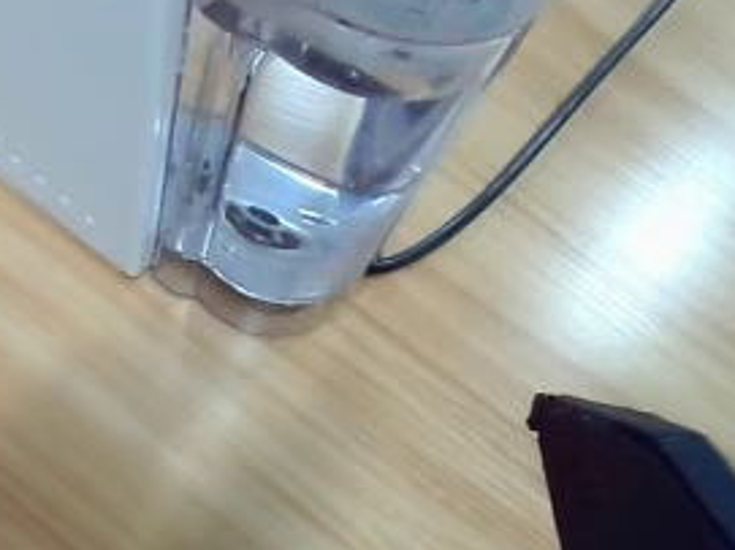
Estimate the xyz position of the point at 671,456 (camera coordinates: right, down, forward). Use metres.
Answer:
(0.035, 0.021, 0.099)

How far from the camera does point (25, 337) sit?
0.279m

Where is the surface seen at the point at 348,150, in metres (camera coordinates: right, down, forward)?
(-0.006, -0.032, 0.228)

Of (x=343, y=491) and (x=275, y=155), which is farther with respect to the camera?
(x=343, y=491)

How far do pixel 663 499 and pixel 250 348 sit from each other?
22.4cm

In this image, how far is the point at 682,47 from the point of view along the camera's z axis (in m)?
0.474

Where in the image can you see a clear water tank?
(359, 74)

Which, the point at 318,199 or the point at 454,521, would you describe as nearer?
the point at 318,199

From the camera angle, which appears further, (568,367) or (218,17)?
(568,367)

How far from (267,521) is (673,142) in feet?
0.913

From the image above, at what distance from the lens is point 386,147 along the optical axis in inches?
9.00

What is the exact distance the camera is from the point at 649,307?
37.9 cm

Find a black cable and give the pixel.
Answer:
(595,77)

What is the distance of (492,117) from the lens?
1.344ft

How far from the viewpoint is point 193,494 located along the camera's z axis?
268 mm

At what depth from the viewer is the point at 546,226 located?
1.265 ft

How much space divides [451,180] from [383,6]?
197 millimetres

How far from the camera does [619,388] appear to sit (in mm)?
352

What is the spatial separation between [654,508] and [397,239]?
0.861 ft
